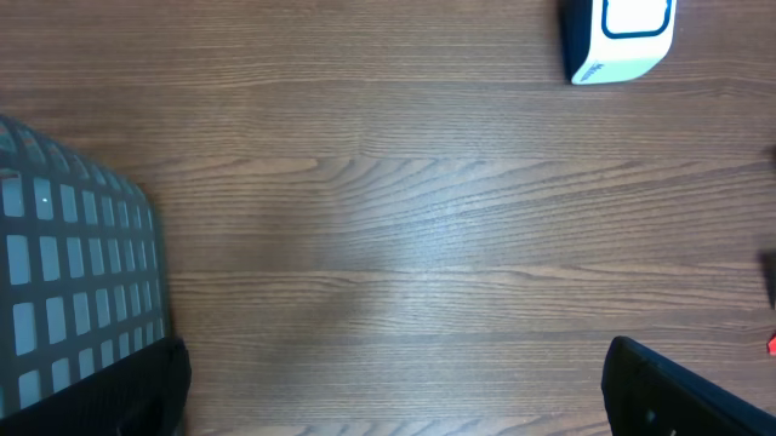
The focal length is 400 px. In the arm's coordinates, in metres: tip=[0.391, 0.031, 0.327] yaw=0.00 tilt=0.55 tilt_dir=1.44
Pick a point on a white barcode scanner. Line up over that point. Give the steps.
White barcode scanner: pixel (618, 30)
Going straight down, the gripper lands at: (365, 278)
Gap right in the picture: about 0.251 m
Gap up in the picture: about 0.253 m
Picture right, in the arm's axes = (cos(yaw), sin(yaw)) = (cos(0.00), sin(0.00)) = (1.000, 0.000)
Picture up, in the arm's axes = (-sin(yaw), cos(yaw)) = (0.000, 1.000)
Move = gap right * picture right + gap up * picture up = 0.251 * (1.000, 0.000) + 0.253 * (0.000, 1.000) = (0.251, 0.253) m
Goal = tip + move = (0.391, 0.031) + (0.251, 0.253) = (0.642, 0.284) m
Length of the move = sqrt(0.251^2 + 0.253^2) = 0.356 m
Lined up to begin with (within 0.02 m)? 0.356 >= 0.02, so no
